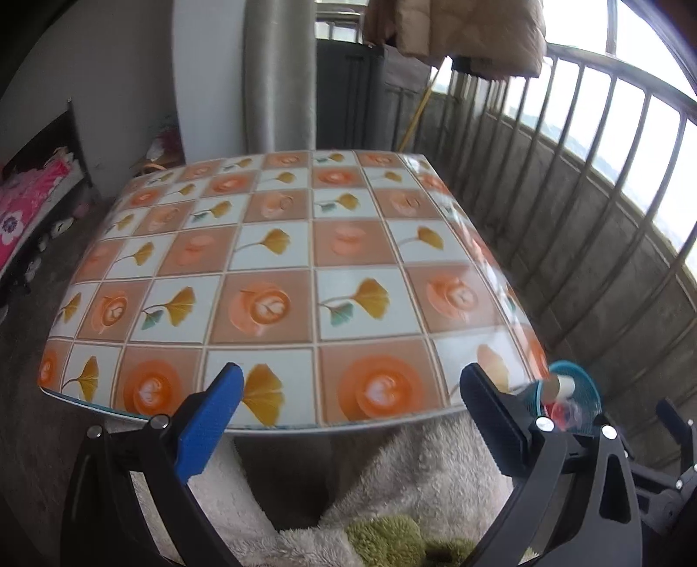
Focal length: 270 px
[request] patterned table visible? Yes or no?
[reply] yes
